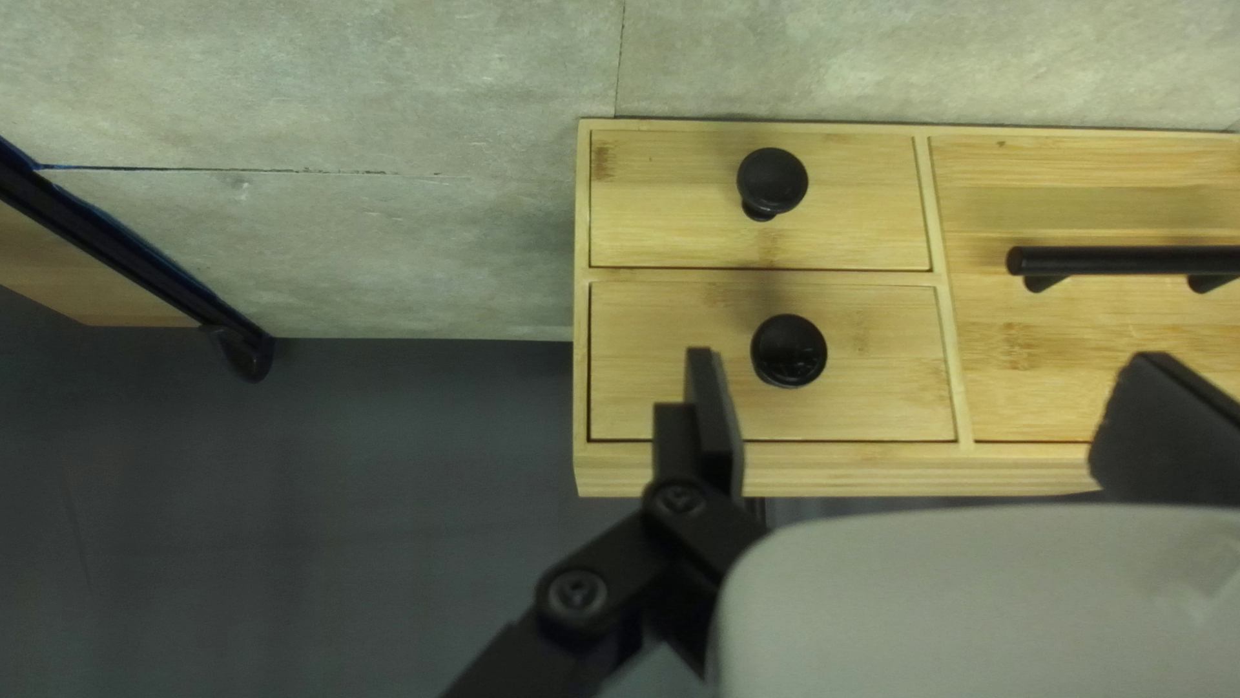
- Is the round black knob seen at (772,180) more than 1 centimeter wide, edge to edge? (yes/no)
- Yes
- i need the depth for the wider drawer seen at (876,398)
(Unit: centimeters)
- 29.0 centimeters
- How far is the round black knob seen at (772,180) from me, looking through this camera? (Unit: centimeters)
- 29.4 centimeters
